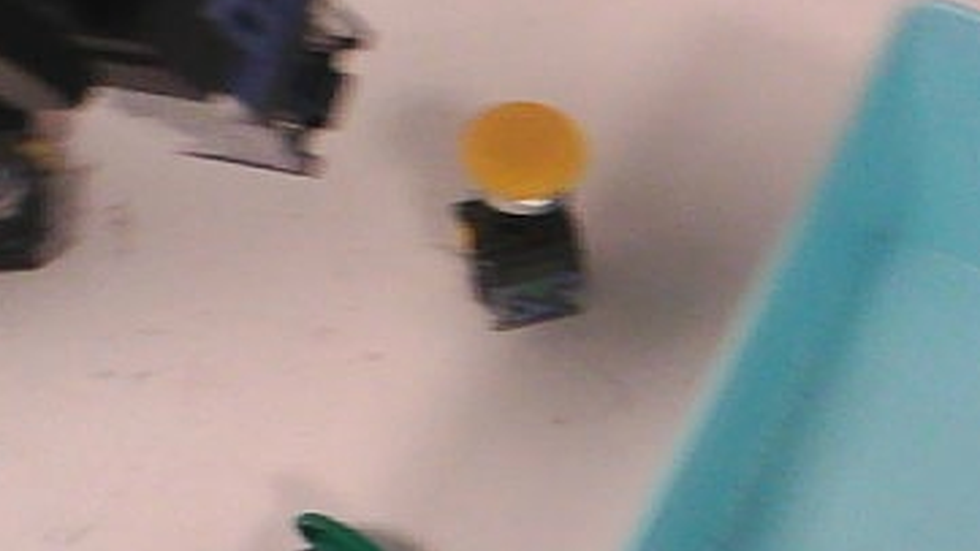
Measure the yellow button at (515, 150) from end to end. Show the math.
Physical size ≈ 3.7 cm
Endpoints: (462, 150), (585, 150)
Size in pixels = 585 − 462 = 123 px
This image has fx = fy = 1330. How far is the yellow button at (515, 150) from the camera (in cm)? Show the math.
Distance = focal length × physical size ÷ size in pixels = 1330 × 3.7 ÷ 123 = 40.0 cm
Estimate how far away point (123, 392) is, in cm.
43.7
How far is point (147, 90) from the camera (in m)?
0.208
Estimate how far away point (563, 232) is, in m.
0.432
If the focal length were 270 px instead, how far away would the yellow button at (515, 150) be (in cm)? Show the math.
Distance = focal length × physical size ÷ size in pixels = 270 × 3.7 ÷ 123 = 8.1 cm
